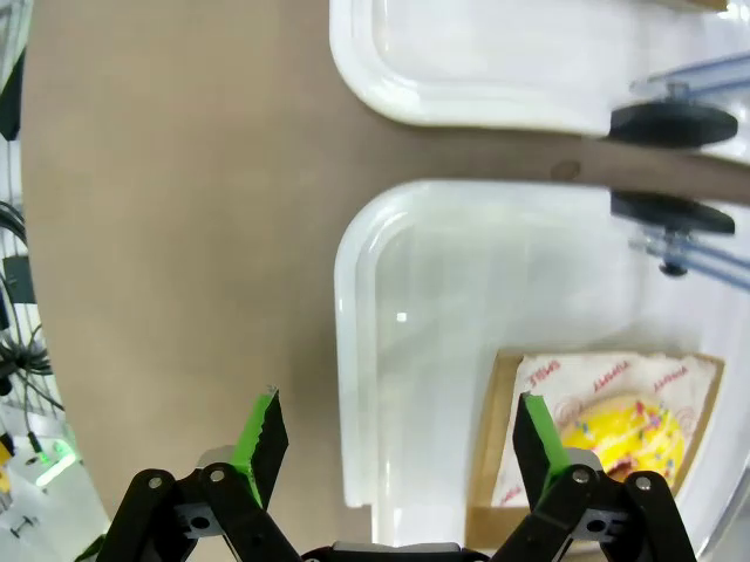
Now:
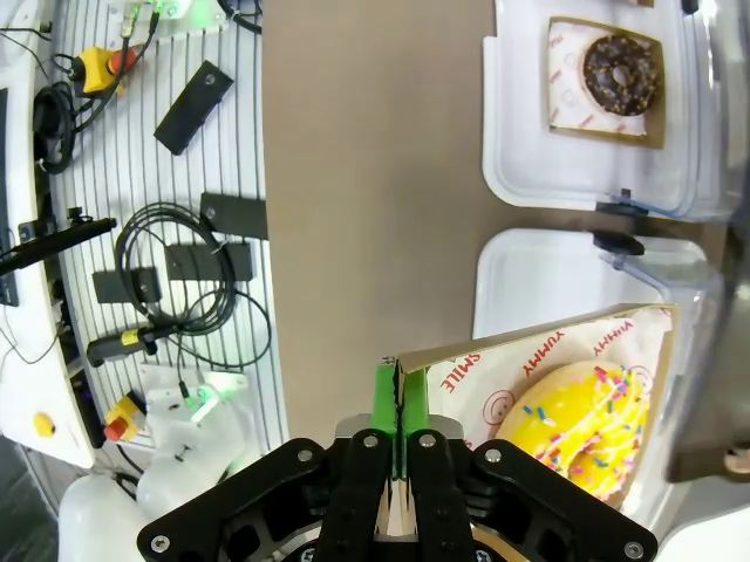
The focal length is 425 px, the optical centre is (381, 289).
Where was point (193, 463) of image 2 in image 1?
[31, 541]
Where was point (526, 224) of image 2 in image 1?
[455, 174]
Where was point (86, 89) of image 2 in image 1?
out of view
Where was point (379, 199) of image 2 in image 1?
[155, 148]
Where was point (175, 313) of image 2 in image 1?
[22, 344]
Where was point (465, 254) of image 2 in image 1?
[322, 247]
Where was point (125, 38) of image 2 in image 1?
out of view
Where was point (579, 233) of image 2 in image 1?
[580, 188]
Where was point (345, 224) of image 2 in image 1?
[109, 201]
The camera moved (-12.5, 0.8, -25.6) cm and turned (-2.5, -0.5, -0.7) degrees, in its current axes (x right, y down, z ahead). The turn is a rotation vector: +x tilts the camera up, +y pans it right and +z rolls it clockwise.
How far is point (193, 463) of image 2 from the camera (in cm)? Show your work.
Match in image 1: (31, 541)
Lens distortion: too large to triangulate
Depth ≈ 58.9 cm
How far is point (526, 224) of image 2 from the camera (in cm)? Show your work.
Match in image 1: (455, 174)
Lens distortion: too large to triangulate
Depth ≈ 45.8 cm
